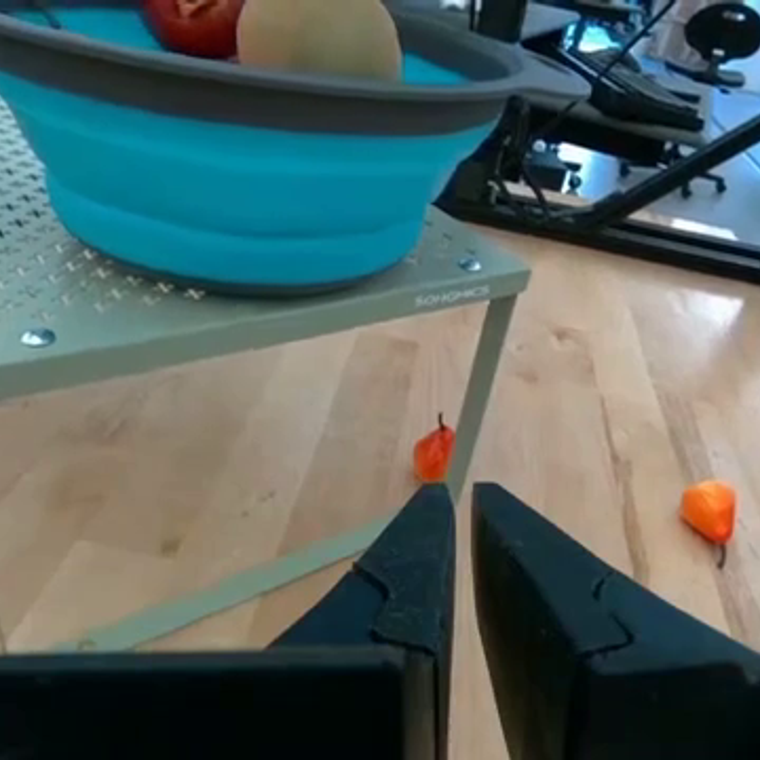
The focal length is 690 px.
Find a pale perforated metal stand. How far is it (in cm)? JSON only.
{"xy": [34, 319], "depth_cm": 20.7}
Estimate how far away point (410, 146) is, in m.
0.20
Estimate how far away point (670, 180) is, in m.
0.72
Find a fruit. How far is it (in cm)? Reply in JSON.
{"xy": [300, 34], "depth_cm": 20.8}
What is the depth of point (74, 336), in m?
0.20
